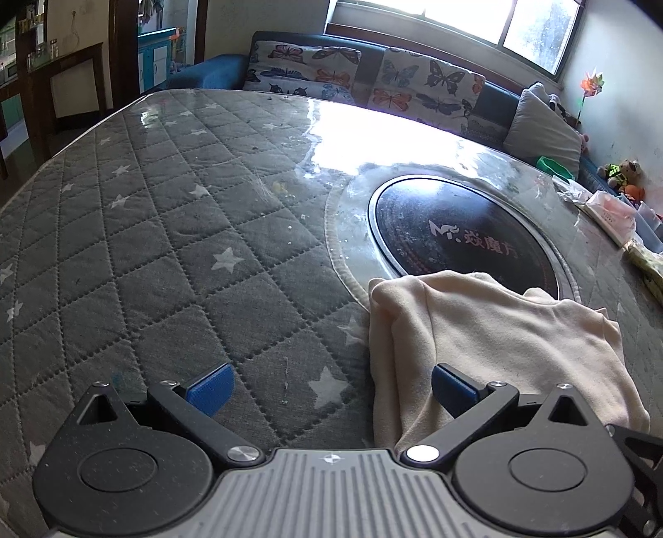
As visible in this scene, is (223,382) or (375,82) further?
(375,82)

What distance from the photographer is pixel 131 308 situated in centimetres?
17.9

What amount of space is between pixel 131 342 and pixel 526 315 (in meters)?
0.284

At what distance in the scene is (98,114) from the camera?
65.32 inches

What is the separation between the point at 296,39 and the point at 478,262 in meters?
1.805

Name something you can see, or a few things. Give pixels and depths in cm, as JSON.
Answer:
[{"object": "quilted table", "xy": [166, 248], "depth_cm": 21.7}, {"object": "cream garment", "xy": [497, 344], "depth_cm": 18.6}, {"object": "dark disc", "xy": [456, 232], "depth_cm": 30.3}]

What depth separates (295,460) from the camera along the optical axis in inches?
2.39

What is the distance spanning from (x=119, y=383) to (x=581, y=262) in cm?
51.8

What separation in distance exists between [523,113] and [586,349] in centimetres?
192.8

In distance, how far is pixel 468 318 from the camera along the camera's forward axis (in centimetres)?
19.3

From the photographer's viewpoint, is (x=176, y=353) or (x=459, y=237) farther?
(x=459, y=237)

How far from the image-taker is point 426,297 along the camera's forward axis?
0.193m

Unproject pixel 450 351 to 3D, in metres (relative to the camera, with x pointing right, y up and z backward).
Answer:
(0.070, -0.036, -0.174)

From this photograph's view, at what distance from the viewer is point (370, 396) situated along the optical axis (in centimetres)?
17.4

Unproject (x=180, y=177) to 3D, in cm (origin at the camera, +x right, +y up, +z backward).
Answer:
(-16.0, 12.0, -27.9)

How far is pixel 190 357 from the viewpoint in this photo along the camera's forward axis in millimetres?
168

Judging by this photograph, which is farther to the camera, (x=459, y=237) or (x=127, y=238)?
(x=459, y=237)

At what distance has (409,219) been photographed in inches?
11.81
